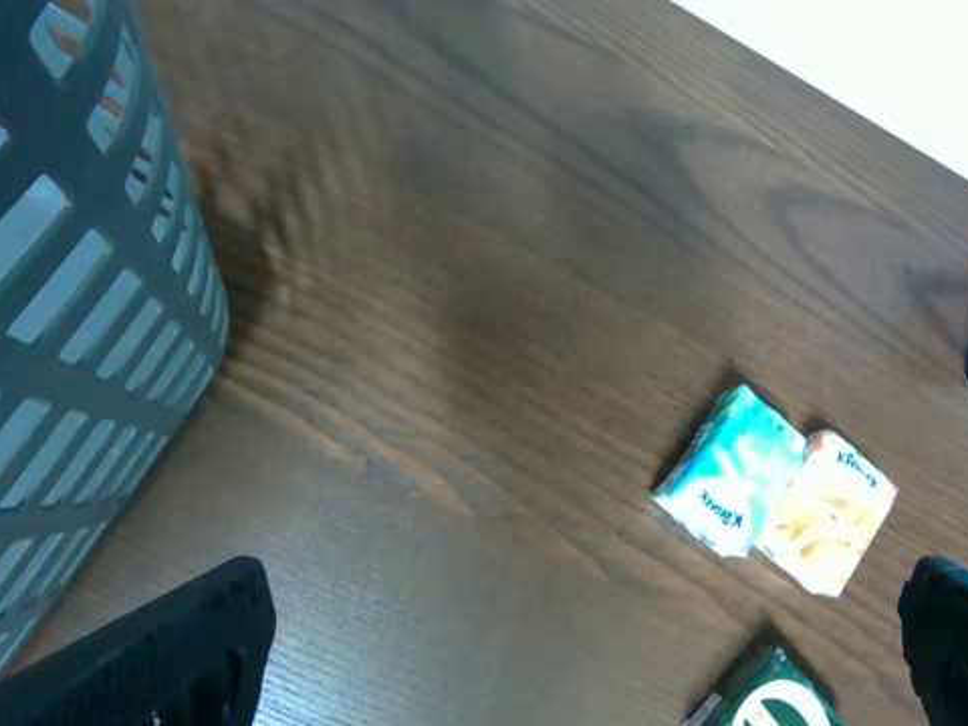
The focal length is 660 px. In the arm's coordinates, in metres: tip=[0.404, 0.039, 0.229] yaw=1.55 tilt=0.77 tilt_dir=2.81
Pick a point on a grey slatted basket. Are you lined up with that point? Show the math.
Grey slatted basket: pixel (77, 285)
Spot straight below the gripper: (436, 557)
Offset right in the image ≈ -0.117 m
Offset up in the image ≈ 0.076 m
Image right, in the arm's axes = (cos(yaw), sin(yaw)) = (cos(1.55), sin(1.55)) = (0.021, 1.000)
Image up, in the arm's axes = (-sin(yaw), cos(yaw)) = (-1.000, 0.021)
Move = offset right × image right + offset up × image up = -0.117 × (0.021, 1.000) + 0.076 × (-1.000, 0.021) = (-0.078, -0.115) m
Goal = tip + move = (0.404, 0.039) + (-0.078, -0.115) = (0.326, -0.076) m
Length of the move = √((-0.078)² + (-0.115)²) = 0.139 m
Lined up (within 0.02 m)? 0.139 ≥ 0.02, so no
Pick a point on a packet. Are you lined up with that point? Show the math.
Packet: pixel (722, 487)
Spot straight below the gripper: (436, 557)
Offset right in the image ≈ 0.135 m
Offset up in the image ≈ 0.036 m
Image right, in the arm's axes = (cos(yaw), sin(yaw)) = (cos(1.55), sin(1.55)) = (0.021, 1.000)
Image up, in the arm's axes = (-sin(yaw), cos(yaw)) = (-1.000, 0.021)
Move = offset right × image right + offset up × image up = 0.135 × (0.021, 1.000) + 0.036 × (-1.000, 0.021) = (-0.033, 0.136) m
Goal = tip + move = (0.404, 0.039) + (-0.033, 0.136) = (0.371, 0.175) m
Length of the move = √((-0.033)² + 0.136²) = 0.140 m
Lined up (within 0.02 m)? 0.140 ≥ 0.02, so no
